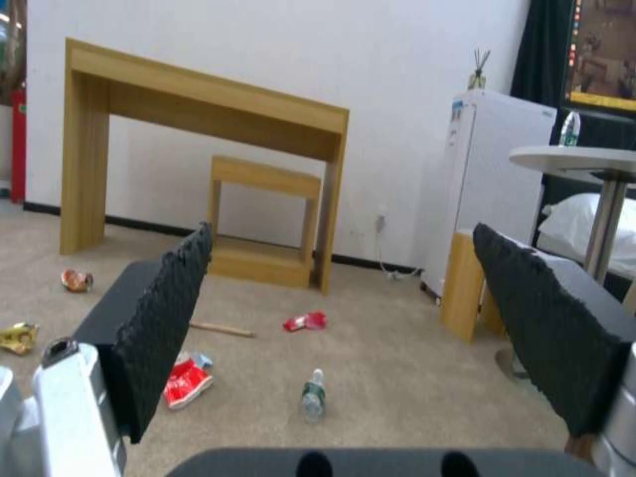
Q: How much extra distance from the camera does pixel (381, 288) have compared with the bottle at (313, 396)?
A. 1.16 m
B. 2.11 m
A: A
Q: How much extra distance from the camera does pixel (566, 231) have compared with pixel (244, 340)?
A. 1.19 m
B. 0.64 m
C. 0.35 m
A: A
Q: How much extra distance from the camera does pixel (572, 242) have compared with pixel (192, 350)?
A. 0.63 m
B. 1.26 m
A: B
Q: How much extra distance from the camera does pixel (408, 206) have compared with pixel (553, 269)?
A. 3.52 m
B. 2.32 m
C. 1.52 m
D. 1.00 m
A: B
